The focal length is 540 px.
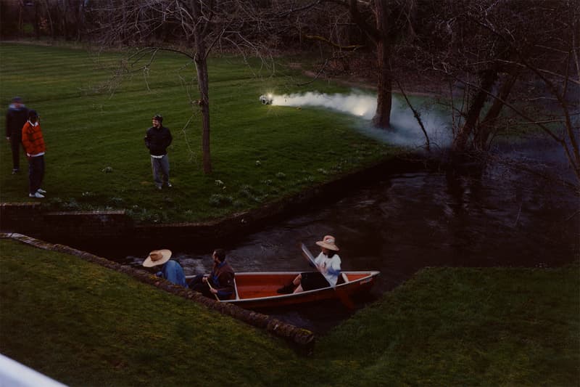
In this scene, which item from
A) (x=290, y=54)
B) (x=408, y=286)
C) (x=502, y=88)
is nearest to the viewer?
(x=408, y=286)

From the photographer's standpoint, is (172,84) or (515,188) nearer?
(515,188)

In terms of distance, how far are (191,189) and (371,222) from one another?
5.49 metres

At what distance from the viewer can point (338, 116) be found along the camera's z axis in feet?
86.8

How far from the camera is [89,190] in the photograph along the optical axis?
14891mm

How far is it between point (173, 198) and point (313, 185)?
4.88m

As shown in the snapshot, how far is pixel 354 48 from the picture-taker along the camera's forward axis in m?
23.8

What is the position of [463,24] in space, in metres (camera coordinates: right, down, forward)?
(4.42, -4.30, 13.73)

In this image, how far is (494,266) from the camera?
13.5 m

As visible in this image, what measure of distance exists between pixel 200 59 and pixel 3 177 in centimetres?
633

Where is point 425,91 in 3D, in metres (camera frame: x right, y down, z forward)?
(7.97, -5.95, 31.66)

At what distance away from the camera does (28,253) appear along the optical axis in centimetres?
1063

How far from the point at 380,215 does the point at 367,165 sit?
155 inches

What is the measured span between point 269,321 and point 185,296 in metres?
1.64

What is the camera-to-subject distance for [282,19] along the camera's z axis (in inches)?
889

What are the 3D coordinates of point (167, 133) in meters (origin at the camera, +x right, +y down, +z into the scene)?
(-3.35, -1.62, 14.73)

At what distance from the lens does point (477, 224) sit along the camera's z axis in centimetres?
1619

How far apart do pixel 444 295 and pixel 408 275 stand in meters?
1.63

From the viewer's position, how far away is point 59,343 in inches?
280

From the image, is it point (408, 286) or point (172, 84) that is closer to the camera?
point (408, 286)

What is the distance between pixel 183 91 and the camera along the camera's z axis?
28344mm

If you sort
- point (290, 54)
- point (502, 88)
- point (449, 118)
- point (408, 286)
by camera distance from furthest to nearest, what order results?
point (290, 54) > point (449, 118) > point (502, 88) > point (408, 286)
